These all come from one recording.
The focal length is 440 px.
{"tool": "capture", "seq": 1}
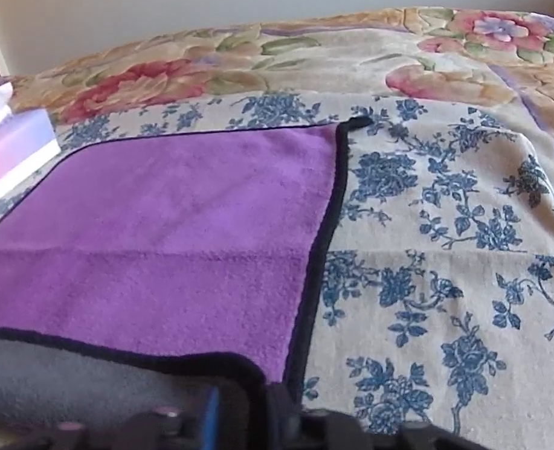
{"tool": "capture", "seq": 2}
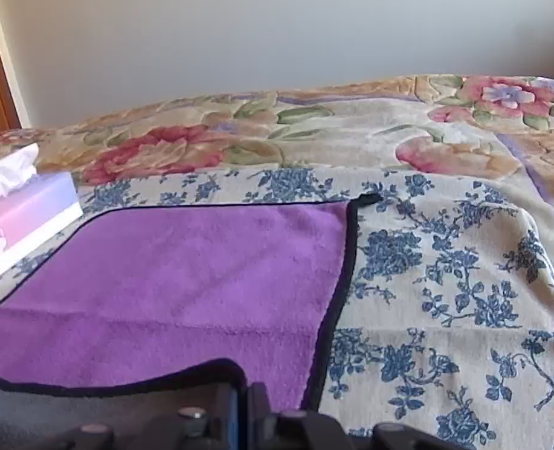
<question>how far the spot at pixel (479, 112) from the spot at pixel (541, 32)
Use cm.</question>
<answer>96.2</answer>
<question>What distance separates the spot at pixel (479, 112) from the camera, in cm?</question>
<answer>67.6</answer>
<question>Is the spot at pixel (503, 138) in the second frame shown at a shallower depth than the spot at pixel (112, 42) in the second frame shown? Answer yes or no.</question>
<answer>Yes</answer>
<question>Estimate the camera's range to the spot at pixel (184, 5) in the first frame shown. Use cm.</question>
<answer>147.0</answer>
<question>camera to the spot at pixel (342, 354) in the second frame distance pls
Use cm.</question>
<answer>23.5</answer>
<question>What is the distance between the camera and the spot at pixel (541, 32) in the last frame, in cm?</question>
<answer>125.3</answer>
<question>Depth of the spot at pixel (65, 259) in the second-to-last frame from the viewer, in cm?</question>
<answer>26.2</answer>
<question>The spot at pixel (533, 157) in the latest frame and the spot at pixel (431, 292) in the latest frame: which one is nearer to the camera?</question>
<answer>spot at pixel (431, 292) in the latest frame</answer>
